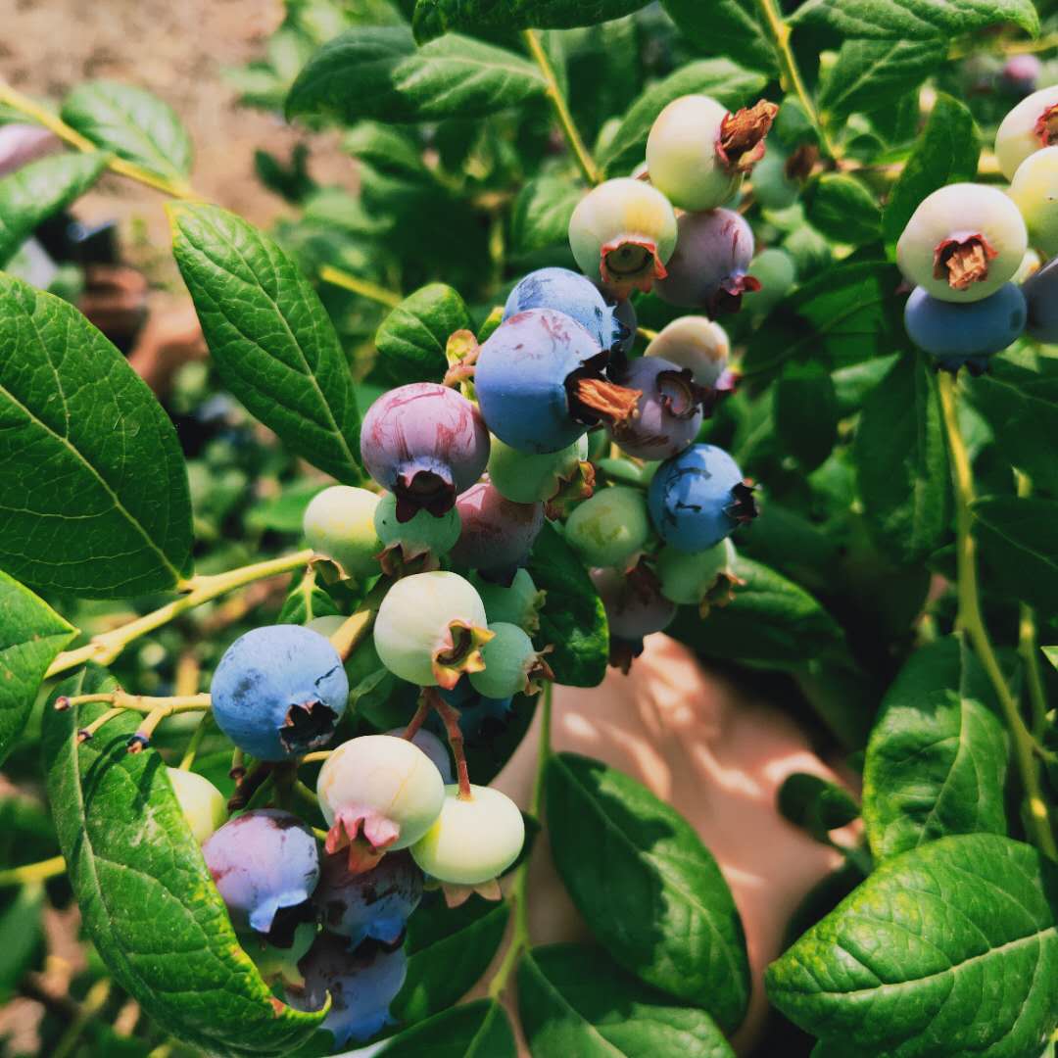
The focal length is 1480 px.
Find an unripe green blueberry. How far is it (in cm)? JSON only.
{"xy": [704, 149], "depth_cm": 15.4}
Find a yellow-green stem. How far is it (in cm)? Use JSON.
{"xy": [172, 609], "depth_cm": 16.5}
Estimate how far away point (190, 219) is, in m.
0.16
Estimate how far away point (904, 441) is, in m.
0.19
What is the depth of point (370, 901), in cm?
14.0
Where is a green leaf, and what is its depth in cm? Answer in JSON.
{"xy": [268, 336], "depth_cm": 16.7}
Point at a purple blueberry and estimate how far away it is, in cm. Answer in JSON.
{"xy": [544, 381], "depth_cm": 13.4}
